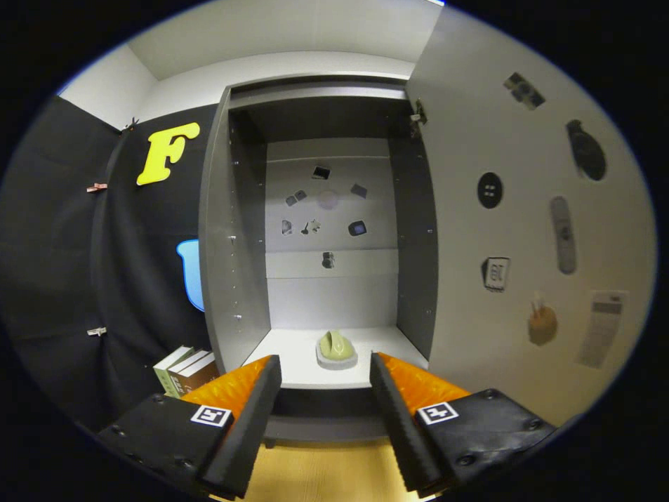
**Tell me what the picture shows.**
A wide-angle view shows a cabinet with its door open and pictures of objects stuck inside it, next to black fabric with a yellow letter F on it.

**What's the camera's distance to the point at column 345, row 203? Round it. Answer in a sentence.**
In this image, the depth of the point at column 345, row 203 is roughly 24 inches.

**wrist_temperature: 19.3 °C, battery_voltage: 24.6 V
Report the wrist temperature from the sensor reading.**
The wrist temperature is 19.3 °C.

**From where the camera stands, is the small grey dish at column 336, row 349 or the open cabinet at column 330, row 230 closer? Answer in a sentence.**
Of the two, the small grey dish at column 336, row 349 and the open cabinet at column 330, row 230, the one nearest the camera is the small grey dish.

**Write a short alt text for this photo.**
A gripper faces an open grey cabinet with a green item in a pale dish inside.

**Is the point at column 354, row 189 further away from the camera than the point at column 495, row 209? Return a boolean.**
true

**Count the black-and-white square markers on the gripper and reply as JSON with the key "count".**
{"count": 2}

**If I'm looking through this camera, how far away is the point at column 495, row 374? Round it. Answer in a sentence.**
Along the camera's viewing axis, the point at column 495, row 374 is 6 inches out.

